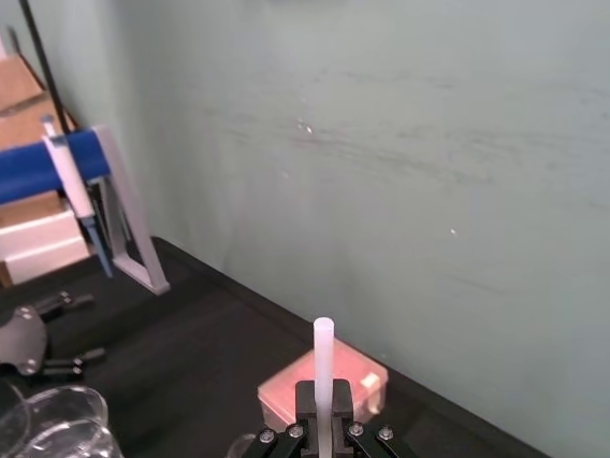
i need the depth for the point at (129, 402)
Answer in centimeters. About 49.9 centimeters from the camera.
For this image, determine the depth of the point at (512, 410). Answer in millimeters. Roughly 764 millimeters.
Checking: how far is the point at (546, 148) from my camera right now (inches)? Maybe 22.3 inches.
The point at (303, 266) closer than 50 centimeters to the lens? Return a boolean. false
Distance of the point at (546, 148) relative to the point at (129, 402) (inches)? approx 24.5 inches
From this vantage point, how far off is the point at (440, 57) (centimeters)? Looks like 62.1 centimeters.
